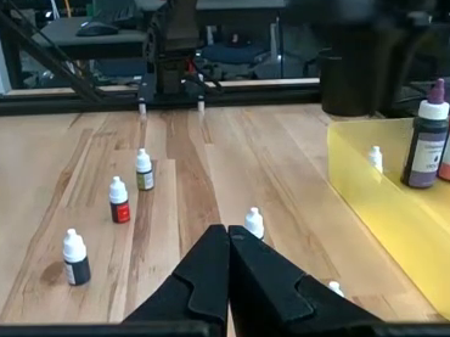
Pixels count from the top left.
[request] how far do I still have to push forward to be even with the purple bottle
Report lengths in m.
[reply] about 0.315 m
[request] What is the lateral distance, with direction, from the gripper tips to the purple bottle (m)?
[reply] 0.247 m to the right
